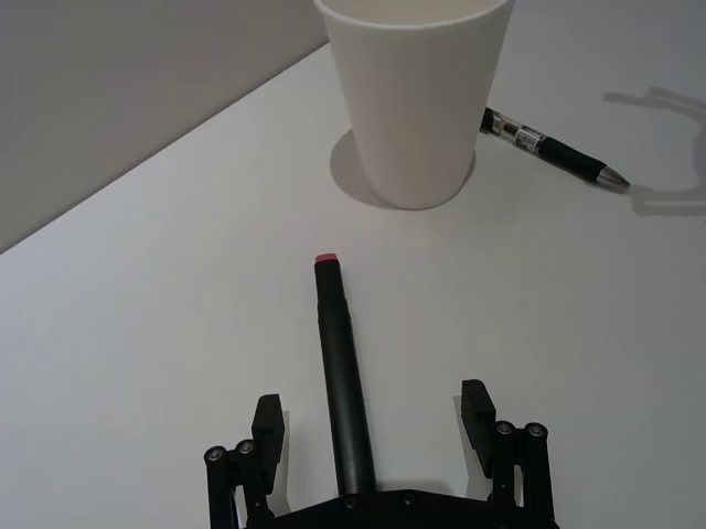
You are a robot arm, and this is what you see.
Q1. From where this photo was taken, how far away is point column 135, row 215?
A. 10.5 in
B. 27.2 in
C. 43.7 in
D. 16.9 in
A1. A.

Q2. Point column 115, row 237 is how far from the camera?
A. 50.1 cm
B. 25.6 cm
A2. B.

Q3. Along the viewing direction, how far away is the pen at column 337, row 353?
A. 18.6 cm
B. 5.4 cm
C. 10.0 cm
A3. A.

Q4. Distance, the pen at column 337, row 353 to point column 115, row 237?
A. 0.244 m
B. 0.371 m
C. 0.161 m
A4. C.

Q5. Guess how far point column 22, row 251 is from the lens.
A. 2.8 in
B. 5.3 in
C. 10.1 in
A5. C.

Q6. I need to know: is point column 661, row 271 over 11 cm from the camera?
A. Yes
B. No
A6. A.

